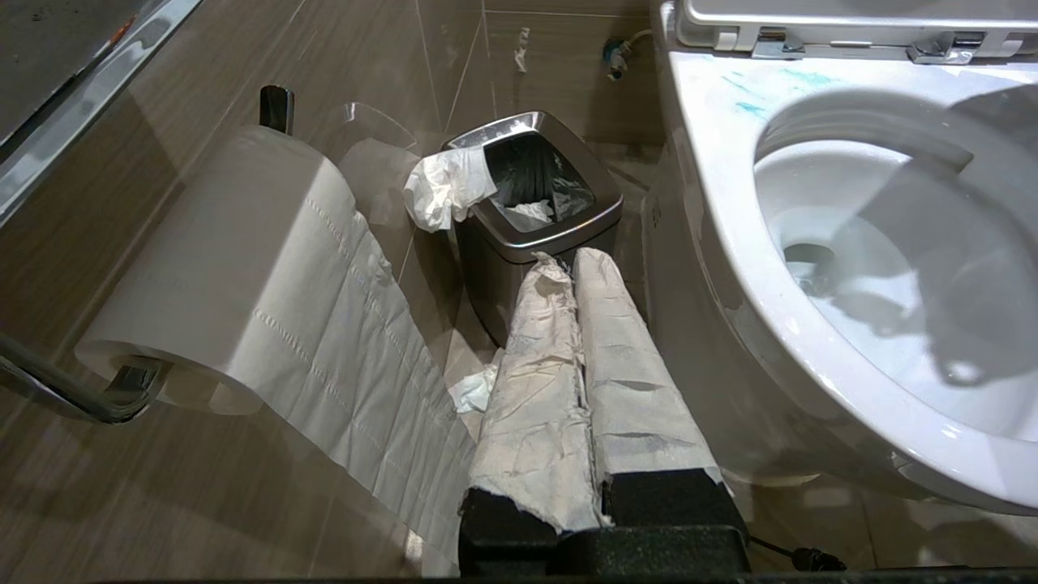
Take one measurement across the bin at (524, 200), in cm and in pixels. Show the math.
Actual size ≈ 21.8 cm
Opposite edges: (459, 256), (587, 147)
Size in the image = √((587 − 459)² + (256 − 147)²) = 168 px
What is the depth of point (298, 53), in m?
0.36
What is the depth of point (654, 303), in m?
0.88
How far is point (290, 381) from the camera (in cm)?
20.2
